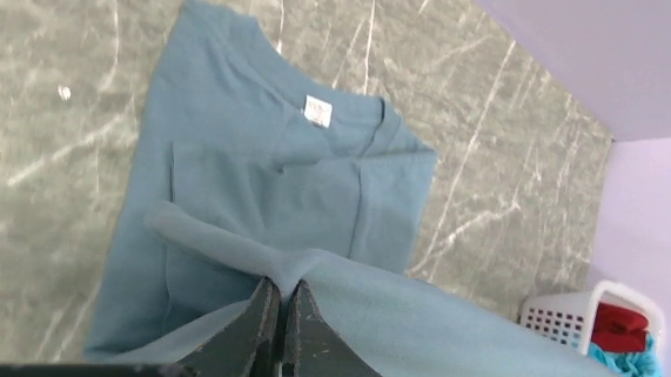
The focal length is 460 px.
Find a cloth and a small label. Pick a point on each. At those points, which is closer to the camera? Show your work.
Cloth: pixel (618, 325), depth ≈ 60.4 cm
Small label: pixel (317, 110), depth ≈ 40.4 cm
Comparison: 40.4 < 60.4
Closer: small label
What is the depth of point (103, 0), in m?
0.298
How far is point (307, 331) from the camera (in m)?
0.098
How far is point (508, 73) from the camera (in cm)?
56.9
